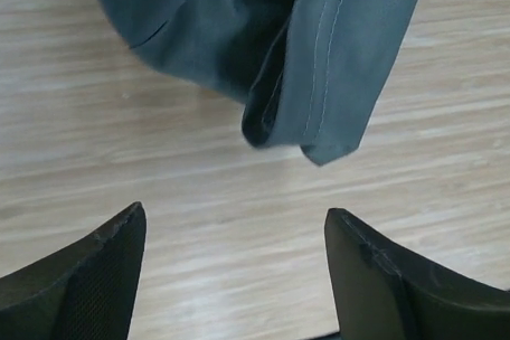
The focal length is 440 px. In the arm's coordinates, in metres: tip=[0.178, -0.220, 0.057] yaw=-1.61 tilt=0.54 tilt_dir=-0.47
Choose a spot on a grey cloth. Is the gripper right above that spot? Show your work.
Grey cloth: pixel (273, 0)
Going straight down, the gripper lands at: (212, 165)
Gap right in the image ≈ 0.022 m
Gap up in the image ≈ 0.068 m
Image right, in the arm's axes = (cos(yaw), sin(yaw)) = (cos(-1.61), sin(-1.61)) = (-0.039, -0.999)
Image up, in the arm's axes = (-sin(yaw), cos(yaw)) = (0.999, -0.039)
Move = gap right * image right + gap up * image up = 0.022 * (-0.039, -0.999) + 0.068 * (0.999, -0.039) = (0.067, -0.025) m
Target = tip + move = (0.178, -0.220) + (0.067, -0.025) = (0.245, -0.245) m
Distance to move = sqrt(0.067^2 + (-0.025)^2) = 0.072 m
Lined up (within 0.02 m)? 0.072 >= 0.02, so no
